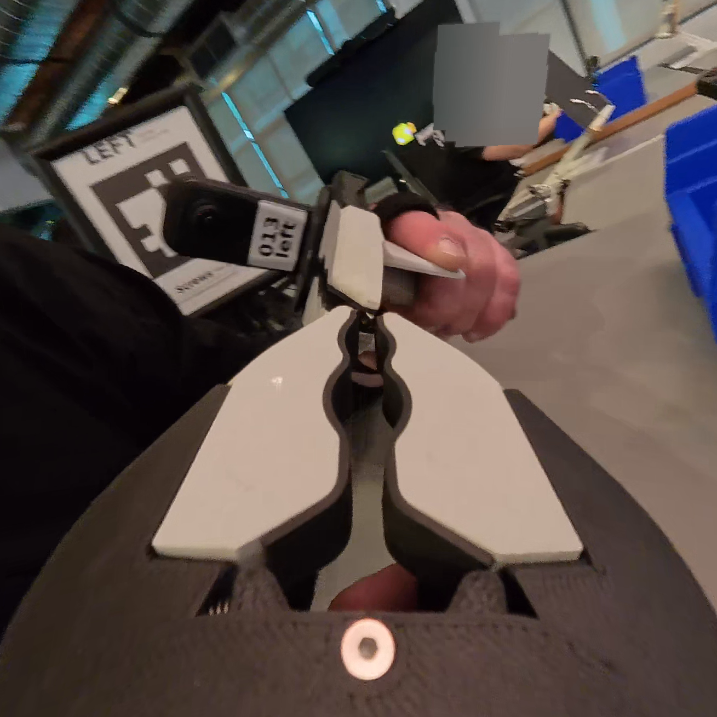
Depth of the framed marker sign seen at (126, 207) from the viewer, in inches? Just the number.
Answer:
25.1
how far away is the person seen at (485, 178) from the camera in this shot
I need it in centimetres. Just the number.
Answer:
204.0
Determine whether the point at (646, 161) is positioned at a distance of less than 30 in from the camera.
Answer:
no
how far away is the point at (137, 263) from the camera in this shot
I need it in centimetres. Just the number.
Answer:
65.8
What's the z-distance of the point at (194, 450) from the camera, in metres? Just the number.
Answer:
0.081
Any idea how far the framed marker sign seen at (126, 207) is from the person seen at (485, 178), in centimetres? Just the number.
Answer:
180.2
